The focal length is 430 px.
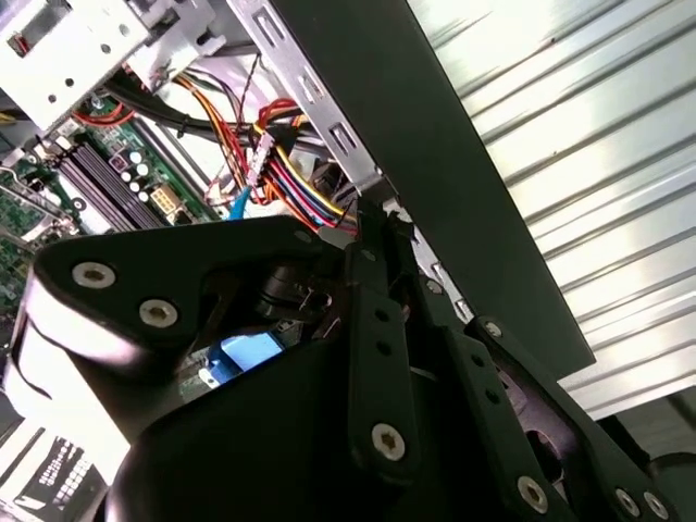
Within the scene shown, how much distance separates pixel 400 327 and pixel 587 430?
4.7 cm

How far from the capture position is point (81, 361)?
6.6cm

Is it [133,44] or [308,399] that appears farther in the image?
[133,44]

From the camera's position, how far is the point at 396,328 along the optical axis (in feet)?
0.296

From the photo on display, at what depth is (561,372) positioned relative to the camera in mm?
210

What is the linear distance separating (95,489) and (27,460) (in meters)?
0.063

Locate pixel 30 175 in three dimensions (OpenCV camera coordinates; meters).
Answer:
(-0.244, -0.065, 0.328)

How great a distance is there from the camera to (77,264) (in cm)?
6.9

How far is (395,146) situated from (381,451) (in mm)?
122

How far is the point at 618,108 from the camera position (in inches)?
12.75

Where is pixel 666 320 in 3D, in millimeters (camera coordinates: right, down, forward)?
(307, 58, 407)

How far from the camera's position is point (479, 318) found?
0.121 meters

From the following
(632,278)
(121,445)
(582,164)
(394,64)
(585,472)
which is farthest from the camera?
(632,278)

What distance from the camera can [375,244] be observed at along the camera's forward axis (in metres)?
0.133

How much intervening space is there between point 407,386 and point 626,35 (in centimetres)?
34.4

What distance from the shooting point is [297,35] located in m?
0.143

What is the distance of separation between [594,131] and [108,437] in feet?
1.230

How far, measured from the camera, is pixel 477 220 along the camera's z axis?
6.84 inches

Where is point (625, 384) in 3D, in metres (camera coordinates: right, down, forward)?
(0.291, 0.130, 0.442)

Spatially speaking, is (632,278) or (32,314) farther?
(632,278)

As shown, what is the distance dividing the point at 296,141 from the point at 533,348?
6.89 inches

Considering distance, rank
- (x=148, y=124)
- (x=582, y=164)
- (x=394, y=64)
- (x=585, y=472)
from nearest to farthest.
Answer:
(x=585, y=472)
(x=394, y=64)
(x=148, y=124)
(x=582, y=164)

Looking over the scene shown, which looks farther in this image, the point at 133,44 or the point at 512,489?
the point at 133,44
